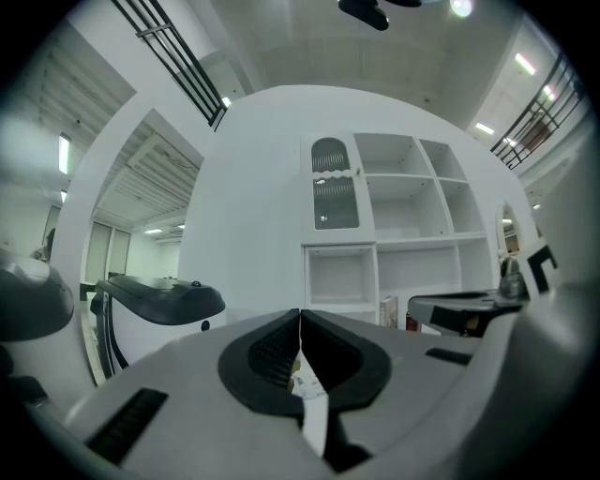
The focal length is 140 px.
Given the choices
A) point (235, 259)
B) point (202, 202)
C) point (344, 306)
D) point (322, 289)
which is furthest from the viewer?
point (202, 202)

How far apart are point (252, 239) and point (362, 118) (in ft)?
4.680

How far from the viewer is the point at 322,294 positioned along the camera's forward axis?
755mm

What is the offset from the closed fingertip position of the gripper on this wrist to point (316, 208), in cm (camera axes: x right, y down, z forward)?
(6.3, -18.9, 49.0)

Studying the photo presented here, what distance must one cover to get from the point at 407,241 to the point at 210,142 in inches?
86.62

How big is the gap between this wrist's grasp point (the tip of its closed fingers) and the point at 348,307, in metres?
0.506

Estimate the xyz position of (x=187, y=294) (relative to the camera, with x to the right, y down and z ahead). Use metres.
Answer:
(-0.433, 0.213, 0.444)

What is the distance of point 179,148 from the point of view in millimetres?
1131

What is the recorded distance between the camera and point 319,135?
708mm

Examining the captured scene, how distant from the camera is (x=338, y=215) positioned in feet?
1.881

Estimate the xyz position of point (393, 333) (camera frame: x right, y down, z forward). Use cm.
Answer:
(5.1, 5.1, 6.1)

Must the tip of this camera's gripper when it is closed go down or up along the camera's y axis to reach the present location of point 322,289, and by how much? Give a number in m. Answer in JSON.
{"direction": "down", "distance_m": 0.223}

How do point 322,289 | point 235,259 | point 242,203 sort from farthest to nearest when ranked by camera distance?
point 242,203
point 235,259
point 322,289

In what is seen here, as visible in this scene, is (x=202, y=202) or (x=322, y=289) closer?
(x=322, y=289)

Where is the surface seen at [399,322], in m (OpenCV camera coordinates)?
(0.561, 0.468, 0.632)

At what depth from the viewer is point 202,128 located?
1240mm

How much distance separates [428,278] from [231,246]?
1.320 m

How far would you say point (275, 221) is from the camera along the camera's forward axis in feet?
3.079

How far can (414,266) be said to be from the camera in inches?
27.08

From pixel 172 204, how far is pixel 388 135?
4.211 metres

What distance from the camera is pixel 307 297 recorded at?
542 mm

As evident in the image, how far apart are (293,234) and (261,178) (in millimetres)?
555

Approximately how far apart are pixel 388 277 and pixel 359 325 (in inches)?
31.53

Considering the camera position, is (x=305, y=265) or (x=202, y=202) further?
(x=202, y=202)

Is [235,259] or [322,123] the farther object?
[322,123]

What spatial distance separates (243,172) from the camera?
3.674 ft

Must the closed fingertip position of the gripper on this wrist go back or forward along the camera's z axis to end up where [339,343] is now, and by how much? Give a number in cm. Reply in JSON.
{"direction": "back", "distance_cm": 4.6}
